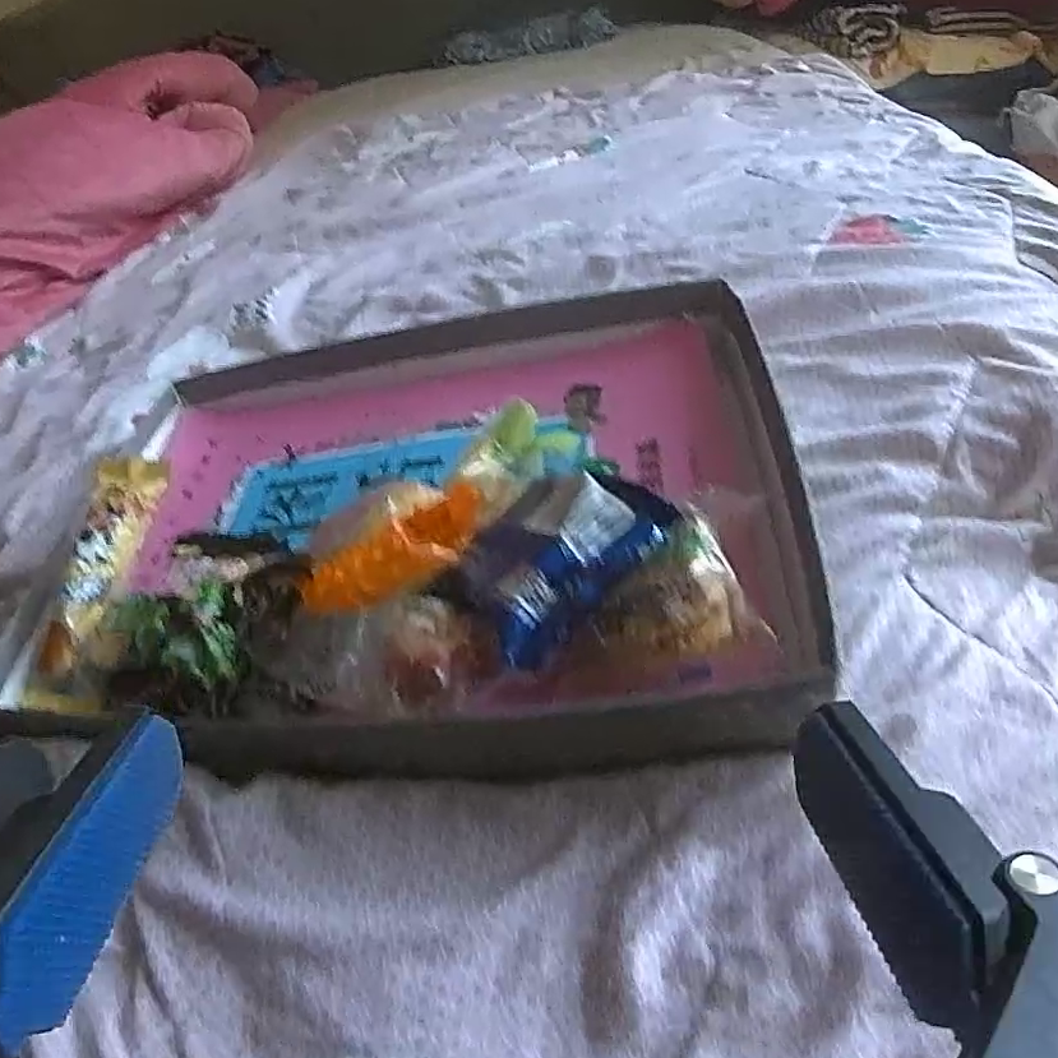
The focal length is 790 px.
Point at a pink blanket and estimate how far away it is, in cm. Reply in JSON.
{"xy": [72, 181], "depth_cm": 73.7}
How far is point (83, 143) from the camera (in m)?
0.741
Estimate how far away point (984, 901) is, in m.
0.061
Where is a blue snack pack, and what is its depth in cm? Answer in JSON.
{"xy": [548, 562], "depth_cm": 21.0}
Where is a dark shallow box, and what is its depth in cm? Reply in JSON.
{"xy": [703, 716], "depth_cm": 19.1}
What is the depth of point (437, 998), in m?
0.170
